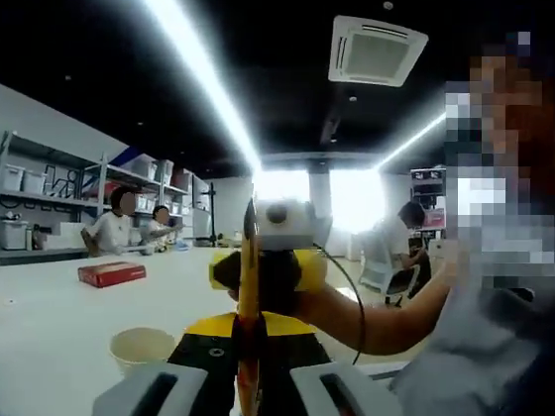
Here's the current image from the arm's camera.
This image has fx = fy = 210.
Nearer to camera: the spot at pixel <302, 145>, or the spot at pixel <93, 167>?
The spot at pixel <93, 167>
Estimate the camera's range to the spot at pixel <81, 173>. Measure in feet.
Approximately 6.7 ft
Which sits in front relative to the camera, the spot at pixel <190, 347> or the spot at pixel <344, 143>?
The spot at pixel <190, 347>
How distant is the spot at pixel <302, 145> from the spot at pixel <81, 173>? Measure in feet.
Approximately 14.2 ft
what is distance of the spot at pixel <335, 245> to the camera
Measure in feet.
Approximately 16.7 ft
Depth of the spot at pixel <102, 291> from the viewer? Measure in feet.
Approximately 1.4 ft
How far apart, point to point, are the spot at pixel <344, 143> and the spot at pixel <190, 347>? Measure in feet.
Approximately 15.7 ft
